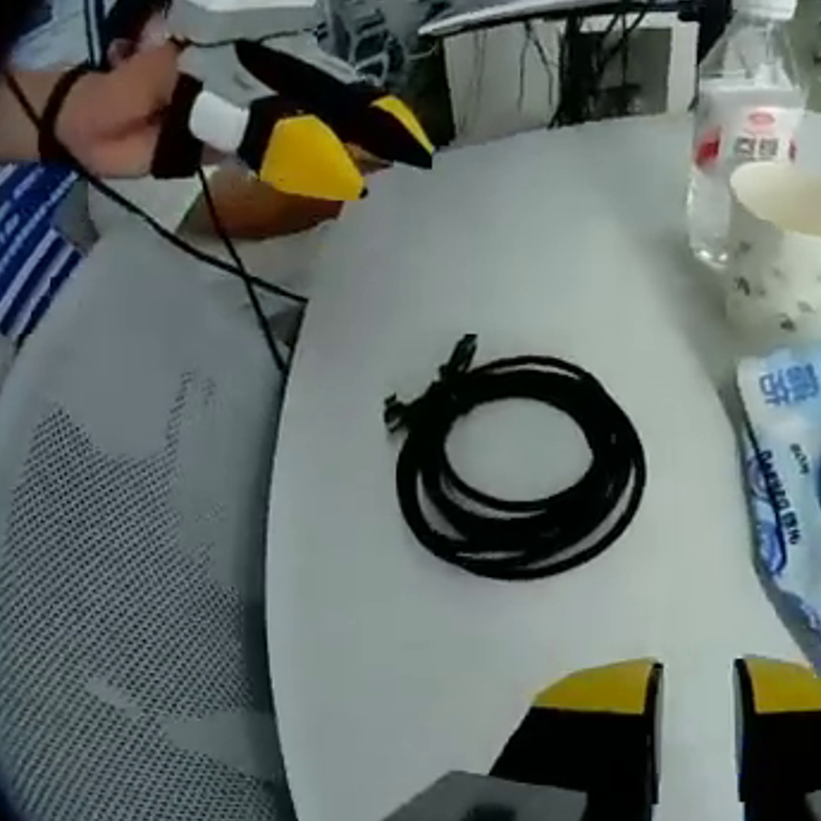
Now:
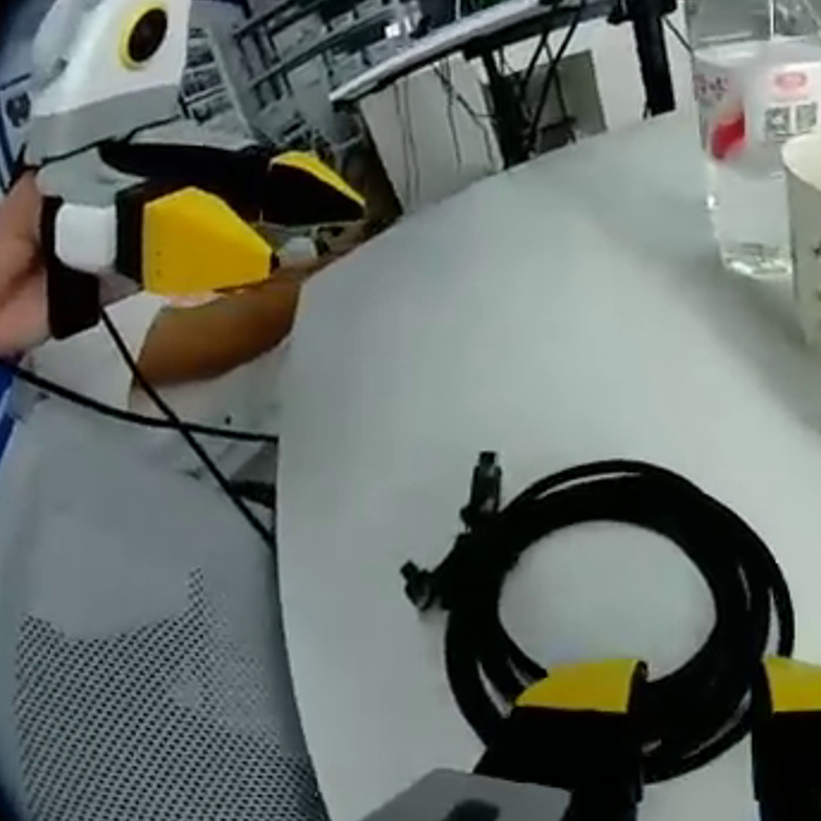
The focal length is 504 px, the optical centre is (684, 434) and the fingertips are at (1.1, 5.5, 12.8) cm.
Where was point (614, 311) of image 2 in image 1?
[593, 261]
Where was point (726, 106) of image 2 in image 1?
[710, 128]
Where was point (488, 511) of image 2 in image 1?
[458, 371]
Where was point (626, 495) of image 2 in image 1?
[554, 384]
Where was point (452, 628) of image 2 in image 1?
[407, 446]
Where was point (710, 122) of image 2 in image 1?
[698, 137]
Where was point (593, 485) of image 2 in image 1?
[533, 372]
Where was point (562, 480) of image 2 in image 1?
[514, 364]
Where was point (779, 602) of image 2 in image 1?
[635, 477]
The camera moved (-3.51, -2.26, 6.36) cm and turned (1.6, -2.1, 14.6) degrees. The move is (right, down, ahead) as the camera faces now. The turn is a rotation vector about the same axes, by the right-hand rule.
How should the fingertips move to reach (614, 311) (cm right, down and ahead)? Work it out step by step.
Match in image 1: (593, 261)
Lens distortion: too large to triangulate
Estimated depth: about 23.9 cm
Right of the camera: about -3.4 cm
Down from the camera: about -6.0 cm
Offset = (right, down, depth) - fingertips = (-3.4, -6.0, 23.9) - (1.1, 5.5, 12.8) = (-4.5, -11.5, 11.1) cm
Is that point where the fingertips would close? no
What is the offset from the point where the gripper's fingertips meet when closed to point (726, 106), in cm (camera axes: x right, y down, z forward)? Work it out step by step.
Match in image 1: (710, 128)
Lens distortion: too large to triangulate
Estimated depth: about 16.8 cm
Right of the camera: about 1.7 cm
Down from the camera: about -13.0 cm
Offset = (right, down, depth) - fingertips = (1.7, -13.0, 16.8) - (1.1, 5.5, 12.8) = (0.6, -18.5, 4.0) cm
Is that point where the fingertips would close? no
